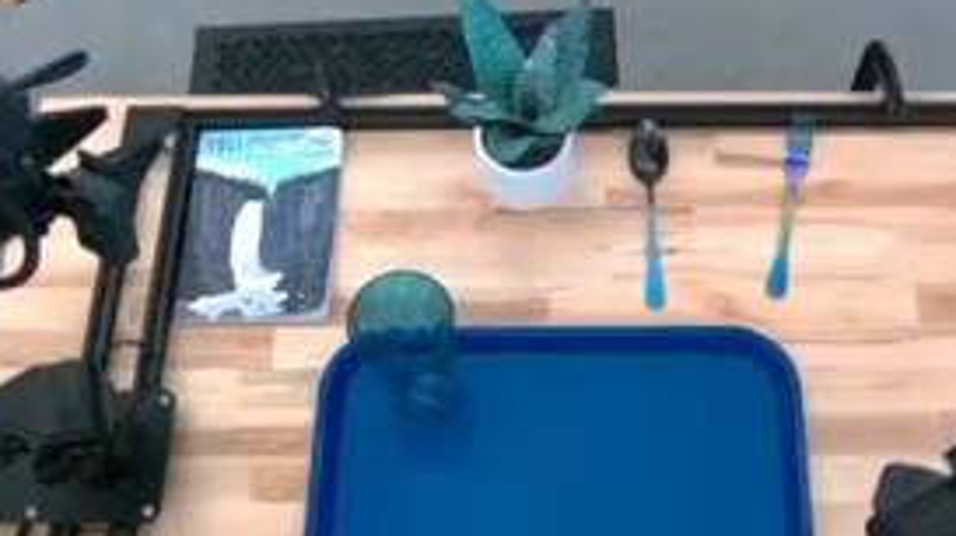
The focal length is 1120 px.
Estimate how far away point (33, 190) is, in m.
0.704
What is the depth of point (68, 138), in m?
0.781
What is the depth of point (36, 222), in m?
0.716
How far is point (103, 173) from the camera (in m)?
0.694
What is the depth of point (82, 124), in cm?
78.4
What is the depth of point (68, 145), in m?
0.784
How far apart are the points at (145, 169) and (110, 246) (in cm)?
9.0
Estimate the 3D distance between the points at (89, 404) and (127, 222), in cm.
29.3
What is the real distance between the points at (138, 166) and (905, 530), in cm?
57.5
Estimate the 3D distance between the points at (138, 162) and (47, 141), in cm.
7.3
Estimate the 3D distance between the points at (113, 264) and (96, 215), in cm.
3.7
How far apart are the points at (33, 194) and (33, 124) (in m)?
0.076
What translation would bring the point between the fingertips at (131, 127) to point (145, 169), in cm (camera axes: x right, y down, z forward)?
2.0, 3.2, -2.5
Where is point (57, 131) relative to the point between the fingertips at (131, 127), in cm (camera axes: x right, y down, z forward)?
-4.4, 0.5, -1.8
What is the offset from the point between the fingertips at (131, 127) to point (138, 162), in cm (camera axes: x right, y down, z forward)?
1.9, 2.8, -3.5
